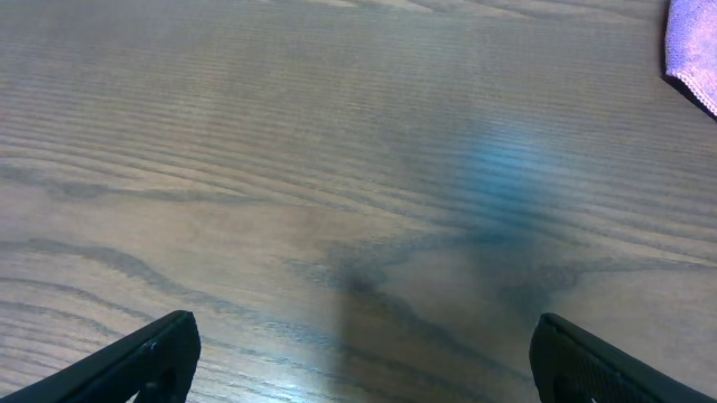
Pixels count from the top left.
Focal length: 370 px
Pixel (566, 57) sits 25.3 cm from the camera.
For pixel (308, 85) versus pixel (444, 316), closer to the camera is pixel (444, 316).
Comparing pixel (421, 366) and pixel (211, 37), the smaller distance from the camera belongs to pixel (421, 366).
The straight-line distance between pixel (264, 90) and pixel (211, 37) is 7.8 cm.
As the crow flies, pixel (308, 85) to pixel (421, 366) is 19.5 cm.
In this image, the depth of pixel (375, 68) is roughly 26.2 cm.
Pixel (264, 90) sits 26.1 cm from the camera.
